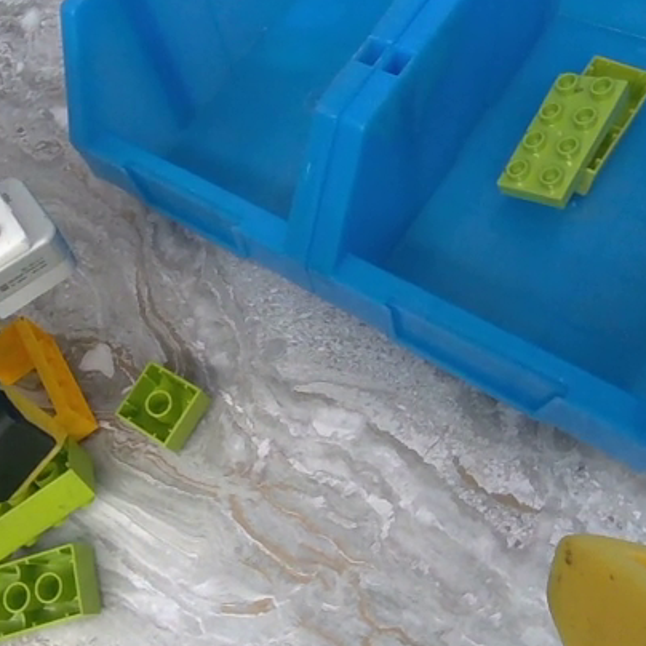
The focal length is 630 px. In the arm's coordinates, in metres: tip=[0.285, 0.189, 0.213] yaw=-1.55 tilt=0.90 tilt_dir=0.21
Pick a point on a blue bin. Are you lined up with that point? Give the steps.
Blue bin: pixel (322, 109)
Spot straight below the gripper: (354, 605)
Offset right in the picture ≈ 0.013 m (as if seen from straight overhead; perspective puts the point's pixel left of the landing spot)
Offset up in the picture ≈ 0.166 m
Picture right, in the arm's axes = (cos(yaw), sin(yaw)) = (cos(-1.55), sin(-1.55)) = (0.021, -1.000)
Picture up, in the arm's axes = (-sin(yaw), cos(yaw)) = (1.000, 0.021)
Move = offset right × picture right + offset up × picture up = 0.013 × (0.021, -1.000) + 0.166 × (1.000, 0.021) = (0.166, -0.010) m
Goal = tip + move = (0.285, 0.189) + (0.166, -0.010) = (0.451, 0.179) m
Length of the move = √(0.166² + (-0.010)²) = 0.166 m
Lined up (within 0.02 m)? 0.166 ≥ 0.02, so no
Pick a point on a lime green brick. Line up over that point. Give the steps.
Lime green brick: pixel (574, 119)
Spot straight below the gripper: (354, 605)
Offset right in the picture ≈ 0.123 m
Offset up in the picture ≈ 0.200 m
Picture right, in the arm's axes = (cos(yaw), sin(yaw)) = (cos(-1.55), sin(-1.55)) = (0.021, -1.000)
Picture up, in the arm's axes = (-sin(yaw), cos(yaw)) = (1.000, 0.021)
Move = offset right × picture right + offset up × picture up = 0.123 × (0.021, -1.000) + 0.200 × (1.000, 0.021) = (0.203, -0.119) m
Goal = tip + move = (0.285, 0.189) + (0.203, -0.119) = (0.488, 0.070) m
Length of the move = √(0.203² + (-0.119)²) = 0.235 m
Lined up already (within 0.02 m)? 0.235 ≥ 0.02, so no
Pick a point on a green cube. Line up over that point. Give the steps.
Green cube: pixel (13, 598)
Spot straight below the gripper: (354, 605)
Offset right in the picture ≈ -0.153 m
Offset up in the picture ≈ 0.006 m
Picture right, in the arm's axes = (cos(yaw), sin(yaw)) = (cos(-1.55), sin(-1.55)) = (0.021, -1.000)
Picture up, in the arm's axes = (-sin(yaw), cos(yaw)) = (1.000, 0.021)
Move = offset right × picture right + offset up × picture up = -0.153 × (0.021, -1.000) + 0.006 × (1.000, 0.021) = (0.003, 0.153) m
Goal = tip + move = (0.285, 0.189) + (0.003, 0.153) = (0.288, 0.342) m
Length of the move = √(0.003² + 0.153²) = 0.153 m
Lined up already (within 0.02 m)? 0.153 ≥ 0.02, so no
